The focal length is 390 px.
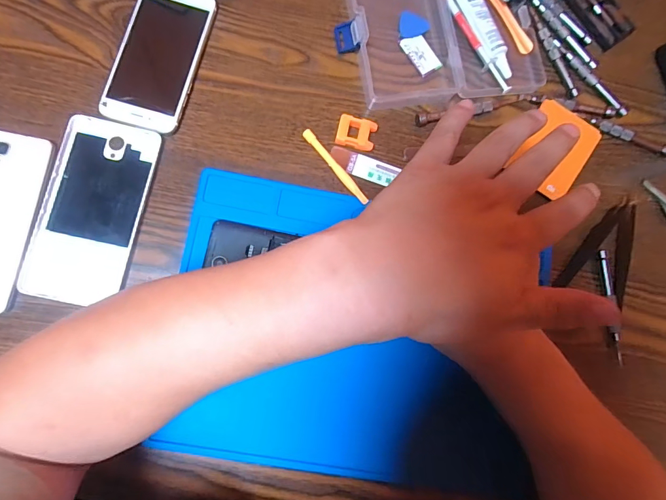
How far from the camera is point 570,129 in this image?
10.37 inches

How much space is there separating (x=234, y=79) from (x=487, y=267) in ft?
0.900

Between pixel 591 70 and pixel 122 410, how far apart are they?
1.589 feet

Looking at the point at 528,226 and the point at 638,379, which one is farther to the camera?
the point at 638,379

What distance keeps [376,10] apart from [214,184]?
0.231m

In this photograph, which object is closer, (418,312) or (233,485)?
(418,312)

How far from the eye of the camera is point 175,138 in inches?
13.17

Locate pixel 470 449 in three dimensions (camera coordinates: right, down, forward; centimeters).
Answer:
(11.6, 16.9, 34.1)

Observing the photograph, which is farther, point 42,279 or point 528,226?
point 42,279

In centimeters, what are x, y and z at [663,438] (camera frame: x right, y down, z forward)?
(30.8, 17.6, 38.0)

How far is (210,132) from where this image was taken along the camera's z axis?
341 millimetres

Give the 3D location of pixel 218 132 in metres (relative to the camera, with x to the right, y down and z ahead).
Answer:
(-0.102, -0.104, 0.342)

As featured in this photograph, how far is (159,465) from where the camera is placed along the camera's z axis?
309mm

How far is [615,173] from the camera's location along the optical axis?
38.9 cm

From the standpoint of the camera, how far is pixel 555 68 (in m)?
0.391

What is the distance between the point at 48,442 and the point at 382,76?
365mm

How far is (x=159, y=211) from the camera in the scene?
1.076ft

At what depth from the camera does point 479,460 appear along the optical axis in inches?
13.39

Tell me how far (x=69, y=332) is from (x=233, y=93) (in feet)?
0.776

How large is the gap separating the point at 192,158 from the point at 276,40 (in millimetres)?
136

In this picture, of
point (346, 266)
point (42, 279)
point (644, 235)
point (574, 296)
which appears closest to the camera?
point (346, 266)

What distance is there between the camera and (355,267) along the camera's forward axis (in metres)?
0.189

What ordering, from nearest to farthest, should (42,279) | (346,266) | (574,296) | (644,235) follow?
(346,266)
(574,296)
(42,279)
(644,235)
